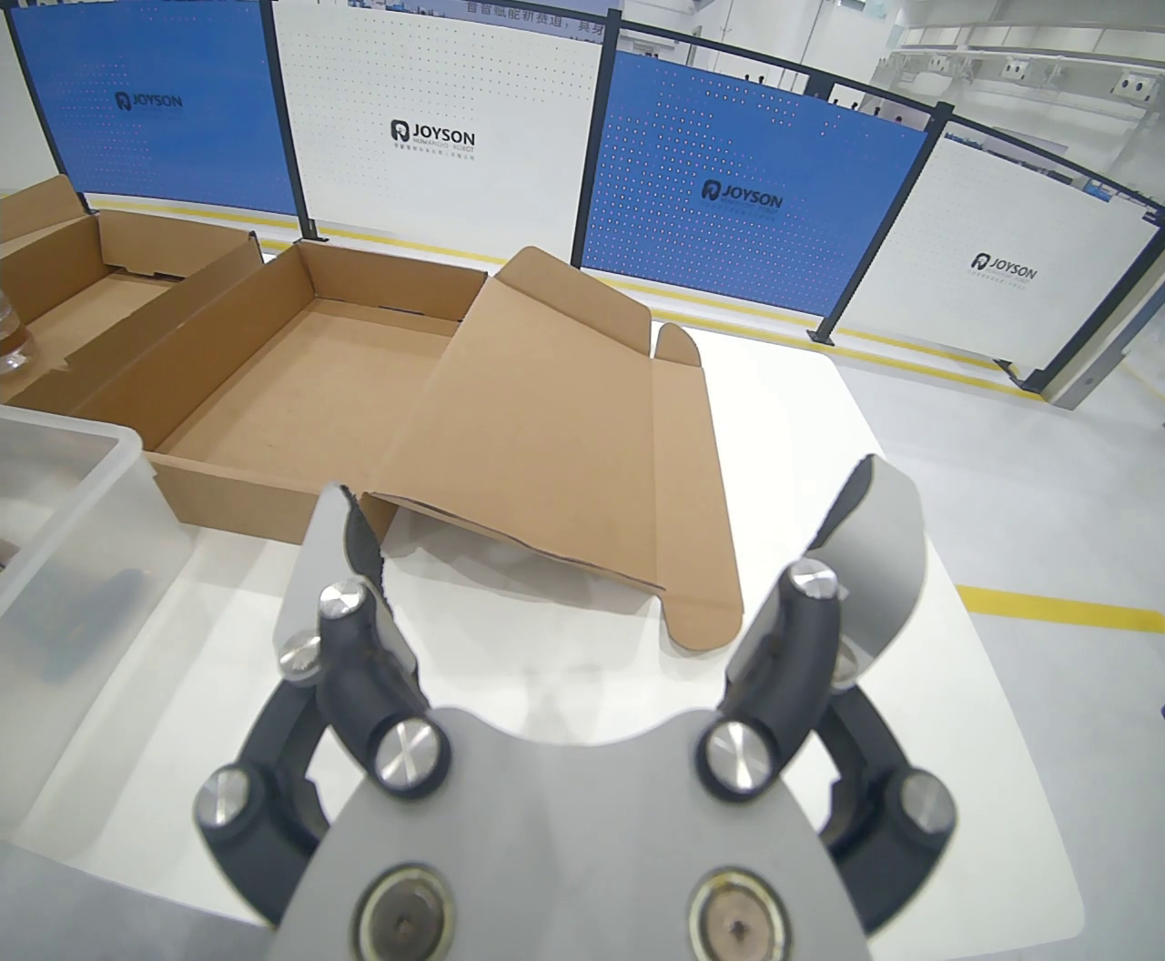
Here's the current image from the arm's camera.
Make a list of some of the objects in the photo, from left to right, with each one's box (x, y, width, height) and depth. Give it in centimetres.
1. open brown cardboard box: [34, 241, 709, 409]; 36.5 cm
2. white partition panel: [275, 3, 326, 255]; 198.0 cm
3. blue partition panel: [582, 53, 342, 262]; 203.5 cm
4. white partition panel: [840, 138, 315, 230]; 206.3 cm

